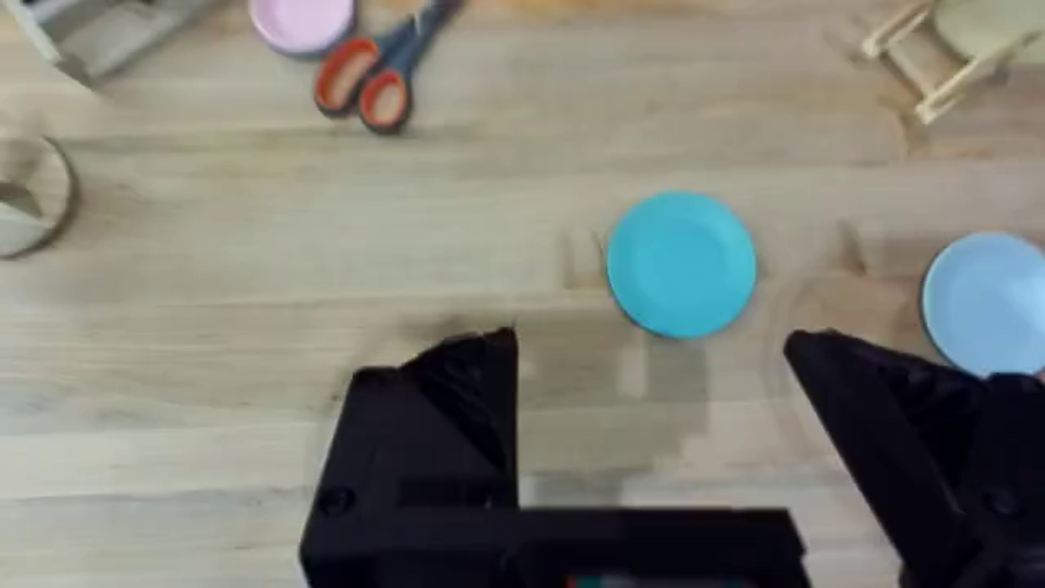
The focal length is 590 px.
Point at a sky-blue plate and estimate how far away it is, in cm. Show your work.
Pixel: (680, 253)
Edges: (608, 264), (756, 264)
Apparent span = 756 - 608 = 148 px
Actual span ~ 11.4 cm
Depth = focal length * actual span / apparent span = 590 * 11.4 / 148 = 45.4 cm
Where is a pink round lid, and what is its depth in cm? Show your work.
Pixel: (302, 25)
Edges: (255, 27), (350, 27)
Apparent span = 350 - 255 = 95 px
Actual span ~ 7.3 cm
Depth = focal length * actual span / apparent span = 590 * 7.3 / 95 = 45.3 cm
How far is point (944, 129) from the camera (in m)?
0.48
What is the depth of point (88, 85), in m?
0.47
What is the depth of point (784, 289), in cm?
46.3
